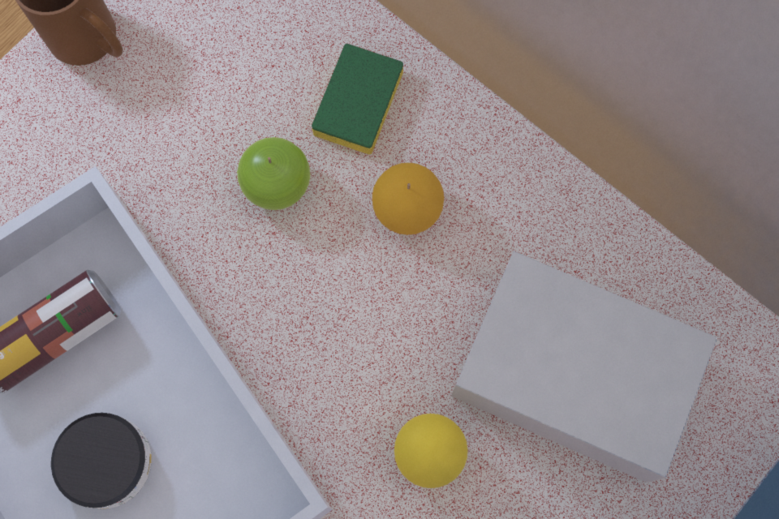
Input: How much jaw opening does the sponge at <358, 99> require?
Output: Around 66 mm.
Input: Please give distance of the can at <101, 461> from the mug at <74, 28>.
Output: Around 413 mm.
Input: Is the ball more than 40 mm in width?
Output: Yes.
Input: Give the true size of the sponge at <358, 99> along its longest axis.
Output: Around 101 mm.
Input: How much is the distance from the ball at <431, 450> to the sponge at <358, 99>?
Output: Around 359 mm.
Input: In the real world, how wide is the can at <101, 461>?
Output: Around 88 mm.
Input: How far from the camera would you say the can at <101, 461> is?
Output: Around 948 mm.
